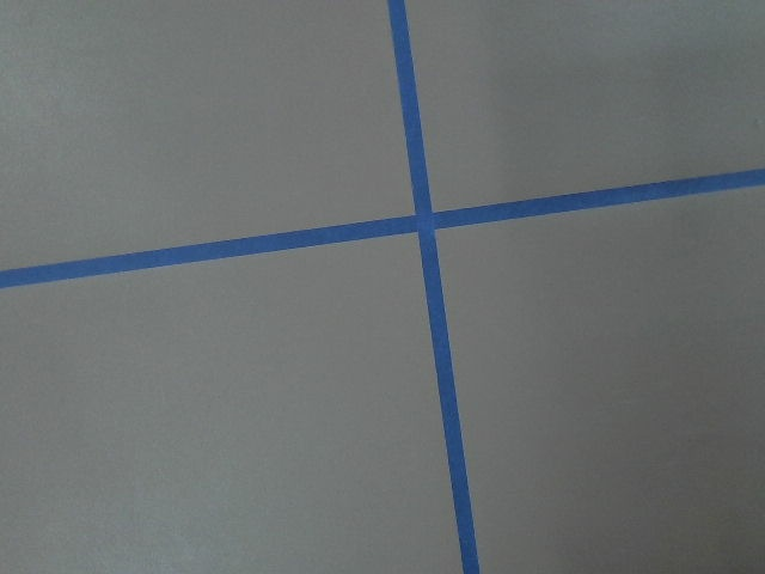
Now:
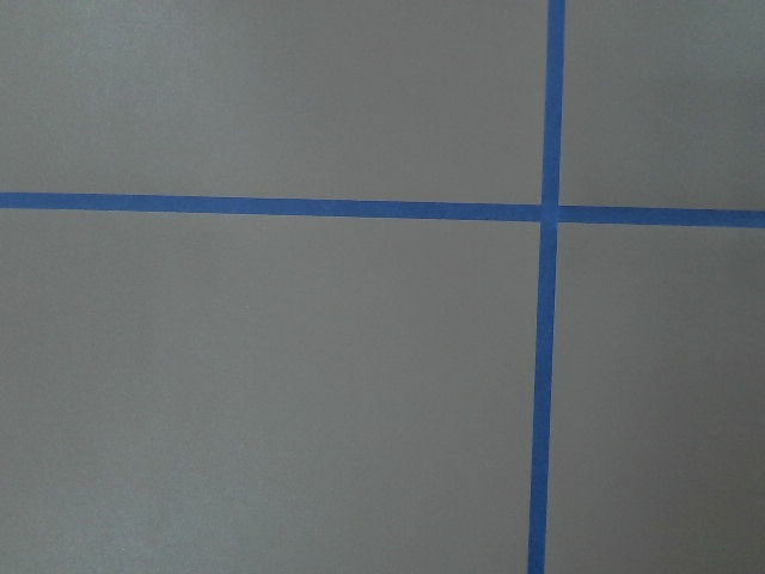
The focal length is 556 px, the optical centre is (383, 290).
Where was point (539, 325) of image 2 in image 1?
[434, 333]
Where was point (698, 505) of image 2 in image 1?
[613, 476]
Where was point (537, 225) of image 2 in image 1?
[415, 235]
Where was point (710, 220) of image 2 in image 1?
[578, 204]
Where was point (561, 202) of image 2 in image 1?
[434, 209]
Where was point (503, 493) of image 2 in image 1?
[428, 501]
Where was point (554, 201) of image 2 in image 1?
[427, 209]
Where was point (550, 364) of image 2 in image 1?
[451, 368]
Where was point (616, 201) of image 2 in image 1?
[486, 200]
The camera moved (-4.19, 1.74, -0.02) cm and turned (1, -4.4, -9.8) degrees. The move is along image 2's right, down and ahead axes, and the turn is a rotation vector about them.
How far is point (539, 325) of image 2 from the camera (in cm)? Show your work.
In image 1: (434, 333)
Lens distortion: small
Without the rotation = (434, 333) rotated by (-1, 4.4, 9.8) degrees = (468, 355)
Disparity in x = 468 - 539 = -71 px
Pixels from centre = 468 - 383 = 85 px
Depth = (focal length * move right - pixels from centre * move ahead) / disparity = (556 * (-4.19) - 85 * (-0.02)) / (-71) = (-2329.64 - (-1.7)) / (-71) = -2327.94 / (-71) = 32.8 cm
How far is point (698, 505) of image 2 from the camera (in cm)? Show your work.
In image 1: (613, 476)
Lens distortion: small
Without the rotation = (613, 476) rotated by (-1, 4.4, 9.8) degrees = (628, 535)
Disparity in x = 628 - 698 = -70 px
Pixels from centre = 628 - 383 = 245 px
Depth = (focal length * move right - pixels from centre * move ahead) / disparity = (556 * (-4.19) - 245 * (-0.02)) / (-70) = (-2329.64 - (-4.9)) / (-70) = -2324.74 / (-70) = 33.2 cm
